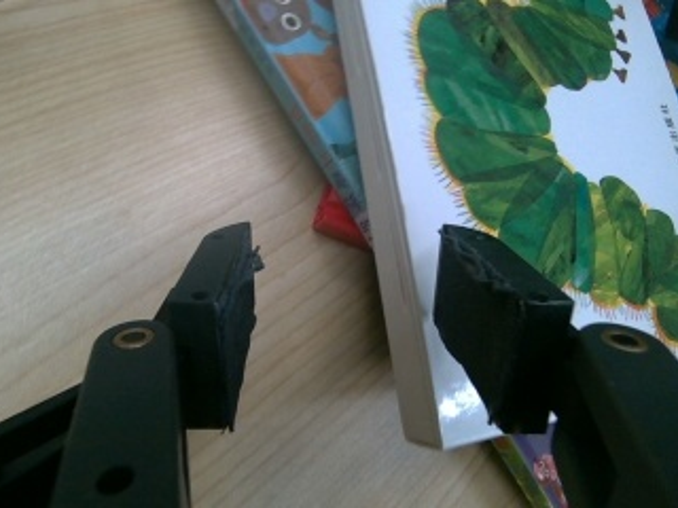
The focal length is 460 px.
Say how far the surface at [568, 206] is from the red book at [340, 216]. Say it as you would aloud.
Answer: Three inches
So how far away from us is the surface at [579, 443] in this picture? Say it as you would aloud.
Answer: Three inches
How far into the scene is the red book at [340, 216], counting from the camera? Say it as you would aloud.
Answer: Six inches
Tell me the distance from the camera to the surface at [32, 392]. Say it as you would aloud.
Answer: Four inches
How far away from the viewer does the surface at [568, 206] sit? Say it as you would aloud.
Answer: Six inches
